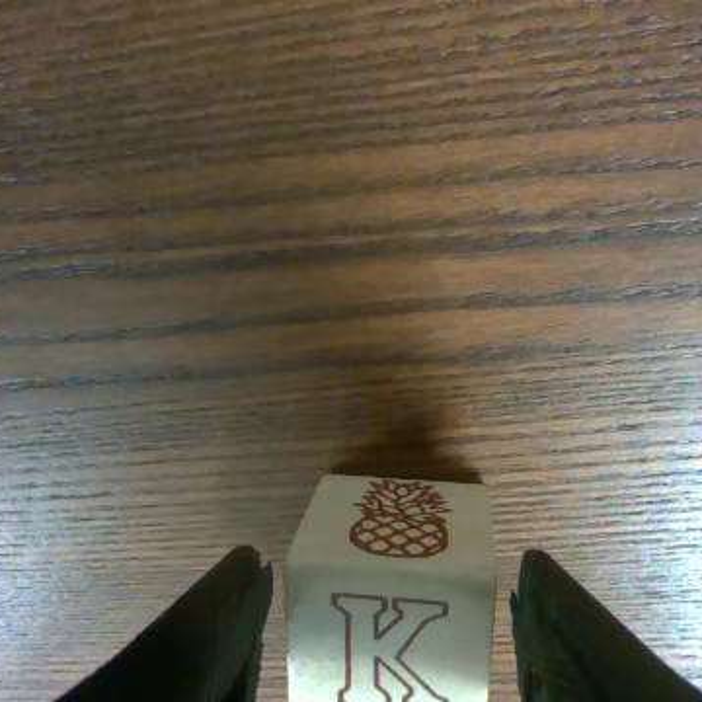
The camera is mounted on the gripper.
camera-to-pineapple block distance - 9cm
